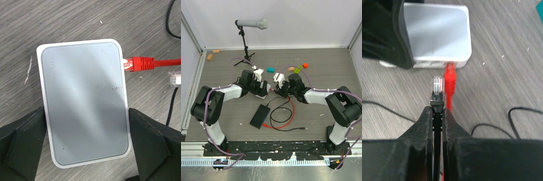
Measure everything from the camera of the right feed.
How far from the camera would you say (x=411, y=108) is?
187mm

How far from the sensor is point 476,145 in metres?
0.034

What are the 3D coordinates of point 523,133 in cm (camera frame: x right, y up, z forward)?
(8.4, -5.1, 19.8)

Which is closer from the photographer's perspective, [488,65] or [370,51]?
[370,51]

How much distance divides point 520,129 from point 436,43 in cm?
14.1

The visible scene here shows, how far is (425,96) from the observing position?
19.1cm

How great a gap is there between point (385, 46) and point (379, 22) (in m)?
0.027

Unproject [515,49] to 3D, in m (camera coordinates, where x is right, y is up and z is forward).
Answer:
(0.080, 0.052, 0.215)

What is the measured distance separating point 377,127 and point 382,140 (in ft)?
0.538

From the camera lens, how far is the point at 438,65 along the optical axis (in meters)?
0.188

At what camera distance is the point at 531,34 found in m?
0.222

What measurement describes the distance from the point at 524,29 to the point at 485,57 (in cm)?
6.7

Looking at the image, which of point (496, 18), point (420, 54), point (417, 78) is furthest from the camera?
point (496, 18)

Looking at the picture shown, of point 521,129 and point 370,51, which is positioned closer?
point 370,51

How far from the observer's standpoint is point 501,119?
0.198m

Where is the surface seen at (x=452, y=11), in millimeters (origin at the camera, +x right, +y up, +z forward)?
(-1, 90, 187)

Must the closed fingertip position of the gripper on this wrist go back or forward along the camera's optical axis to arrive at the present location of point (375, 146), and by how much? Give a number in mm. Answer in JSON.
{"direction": "back", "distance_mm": 116}

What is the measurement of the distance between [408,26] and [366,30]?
0.068 meters

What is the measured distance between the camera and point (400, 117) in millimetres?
184

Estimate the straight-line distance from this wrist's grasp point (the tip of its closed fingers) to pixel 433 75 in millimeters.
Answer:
62

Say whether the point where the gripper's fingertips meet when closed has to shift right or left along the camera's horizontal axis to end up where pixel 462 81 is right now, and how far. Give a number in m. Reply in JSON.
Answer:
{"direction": "right", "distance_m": 0.024}

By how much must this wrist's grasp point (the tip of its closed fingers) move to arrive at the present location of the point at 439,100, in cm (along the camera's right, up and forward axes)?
(0.2, 1.1, -1.3)

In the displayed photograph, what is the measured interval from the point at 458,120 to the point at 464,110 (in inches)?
0.55

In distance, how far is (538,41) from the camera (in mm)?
221

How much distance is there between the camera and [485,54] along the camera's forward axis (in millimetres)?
210

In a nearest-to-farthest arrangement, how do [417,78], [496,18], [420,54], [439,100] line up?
[439,100], [420,54], [417,78], [496,18]

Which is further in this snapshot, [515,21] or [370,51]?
[515,21]
